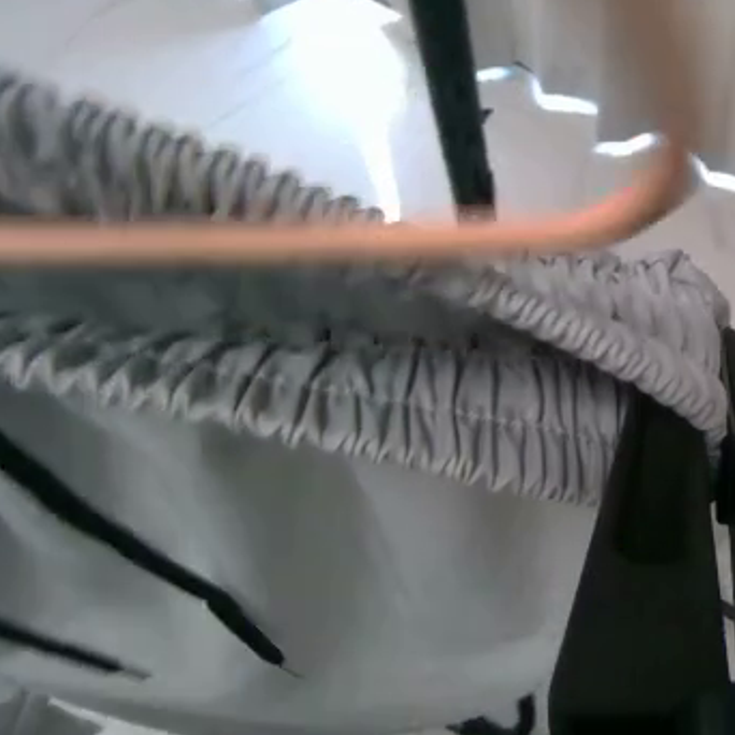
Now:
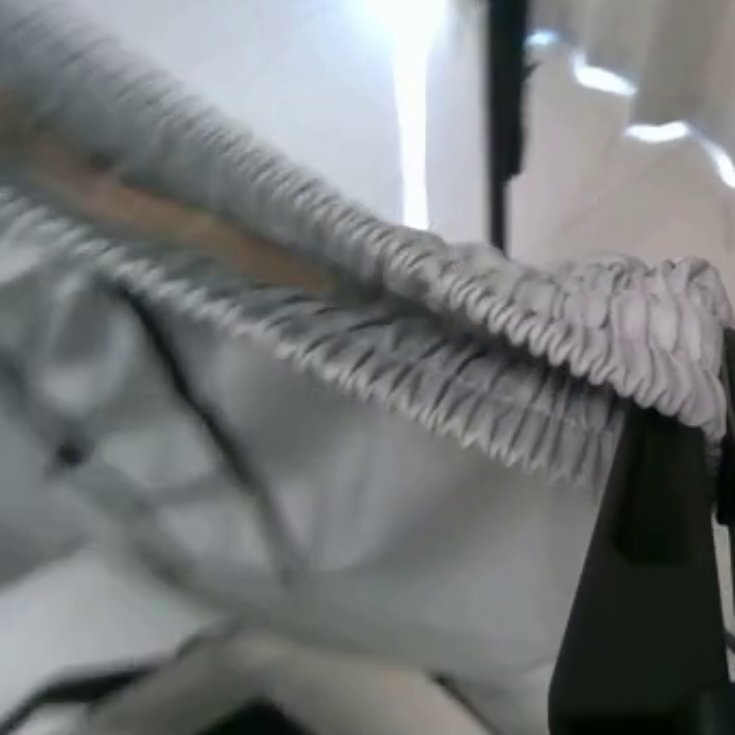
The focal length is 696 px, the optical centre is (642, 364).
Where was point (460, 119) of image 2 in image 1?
[428, 169]
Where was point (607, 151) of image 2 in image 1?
[580, 170]
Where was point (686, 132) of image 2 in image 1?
[656, 140]
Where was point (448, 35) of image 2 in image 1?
[402, 90]
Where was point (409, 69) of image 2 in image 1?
[369, 129]
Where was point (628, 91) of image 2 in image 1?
[590, 109]
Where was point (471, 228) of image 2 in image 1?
hidden
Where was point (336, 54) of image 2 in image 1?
[294, 128]
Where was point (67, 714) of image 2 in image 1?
out of view
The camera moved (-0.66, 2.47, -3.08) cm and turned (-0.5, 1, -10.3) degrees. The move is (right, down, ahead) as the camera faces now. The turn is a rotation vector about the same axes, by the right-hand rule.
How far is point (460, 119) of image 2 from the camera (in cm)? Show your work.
Match in image 1: (428, 169)
Lens distortion: small
With the camera's turn undone = (428, 169) rotated by (0.5, -1, 10.3) degrees = (453, 125)
Parallax in x = 453 - 460 = -7 px, too small to triangulate
Estimated depth ≈ 143.0 cm
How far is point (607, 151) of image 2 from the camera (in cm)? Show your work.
Match in image 1: (580, 170)
Lens distortion: small
With the camera's turn undone = (580, 170) rotated by (0.5, -1, 10.3) degrees = (604, 154)
Parallax in x = 604 - 607 = -3 px, too small to triangulate
Estimated depth ≈ 145.6 cm
